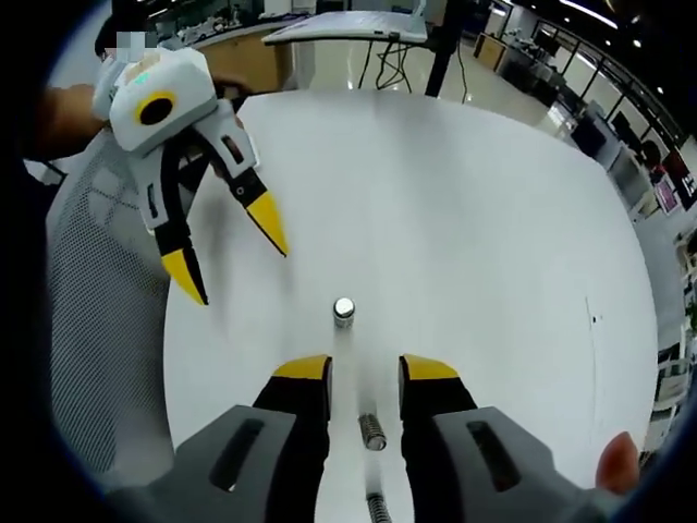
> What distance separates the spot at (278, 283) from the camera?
I'd say 205 mm.
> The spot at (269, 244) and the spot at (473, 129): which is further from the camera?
The spot at (473, 129) is the more distant one.
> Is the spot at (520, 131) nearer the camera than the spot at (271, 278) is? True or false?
False
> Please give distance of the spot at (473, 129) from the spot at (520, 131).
About 175 mm.
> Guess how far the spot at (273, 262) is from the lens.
Depth: 214 mm.
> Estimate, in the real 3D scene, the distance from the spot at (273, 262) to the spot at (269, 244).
They're about 20 mm apart.
